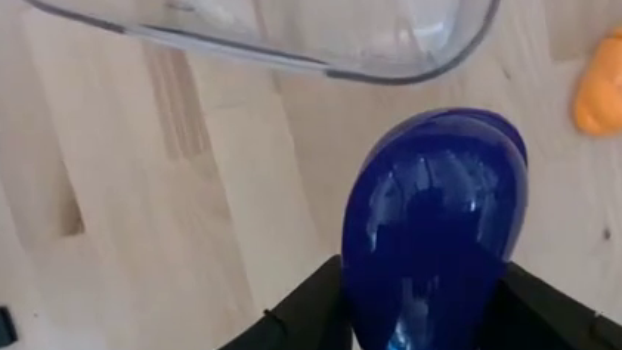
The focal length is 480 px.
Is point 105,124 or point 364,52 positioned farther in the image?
point 105,124

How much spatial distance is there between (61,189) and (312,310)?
275 millimetres

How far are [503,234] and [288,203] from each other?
201mm

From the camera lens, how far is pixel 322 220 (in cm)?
26.9

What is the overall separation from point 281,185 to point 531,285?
0.651 ft

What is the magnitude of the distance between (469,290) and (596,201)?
19.8cm

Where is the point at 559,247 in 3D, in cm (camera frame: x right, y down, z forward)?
(13.2, 3.9, 23.9)

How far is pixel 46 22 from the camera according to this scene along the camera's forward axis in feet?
0.948

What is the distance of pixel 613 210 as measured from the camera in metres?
0.230

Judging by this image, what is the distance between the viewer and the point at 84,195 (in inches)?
11.88

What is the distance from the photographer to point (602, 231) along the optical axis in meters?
0.233

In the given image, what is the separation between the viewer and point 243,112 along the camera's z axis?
27.0 cm

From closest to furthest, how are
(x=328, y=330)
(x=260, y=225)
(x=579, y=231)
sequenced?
(x=328, y=330) → (x=579, y=231) → (x=260, y=225)

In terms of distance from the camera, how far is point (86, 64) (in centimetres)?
28.7

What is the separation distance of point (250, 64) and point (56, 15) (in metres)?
0.115

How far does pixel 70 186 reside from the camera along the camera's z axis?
303 mm

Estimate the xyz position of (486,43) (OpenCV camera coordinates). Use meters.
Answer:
(0.089, -0.066, 0.233)

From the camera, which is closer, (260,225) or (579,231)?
(579,231)

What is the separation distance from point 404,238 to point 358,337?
0.023m

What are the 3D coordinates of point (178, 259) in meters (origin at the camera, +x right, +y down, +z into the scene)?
(-0.078, 0.051, 0.294)

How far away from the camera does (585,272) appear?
0.780 ft

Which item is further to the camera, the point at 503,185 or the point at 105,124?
the point at 105,124

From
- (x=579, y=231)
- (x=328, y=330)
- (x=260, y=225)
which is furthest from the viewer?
(x=260, y=225)
